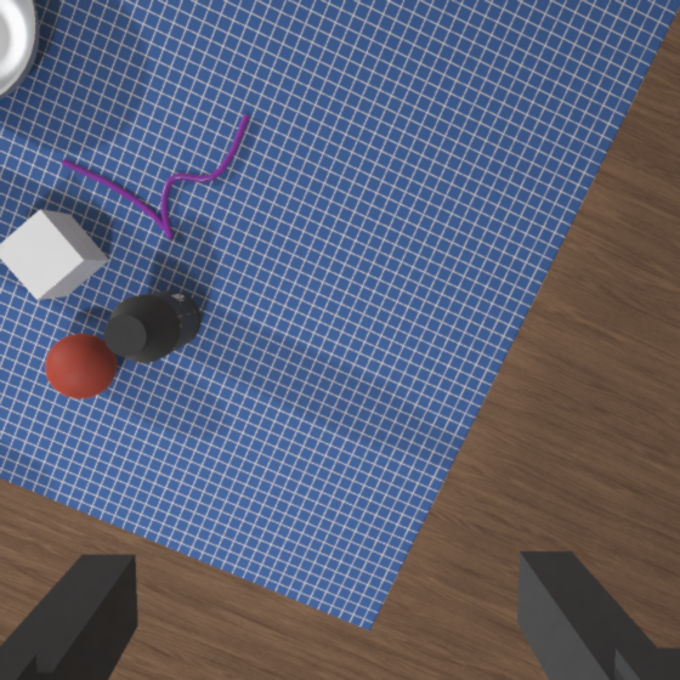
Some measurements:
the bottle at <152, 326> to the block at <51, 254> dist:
5 inches
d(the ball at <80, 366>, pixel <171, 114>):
9 inches
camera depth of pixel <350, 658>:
58 inches
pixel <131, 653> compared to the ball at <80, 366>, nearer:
the ball at <80, 366>
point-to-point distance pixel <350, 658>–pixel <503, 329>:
50 inches
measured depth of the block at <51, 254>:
18 inches
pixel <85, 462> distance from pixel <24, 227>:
9 inches
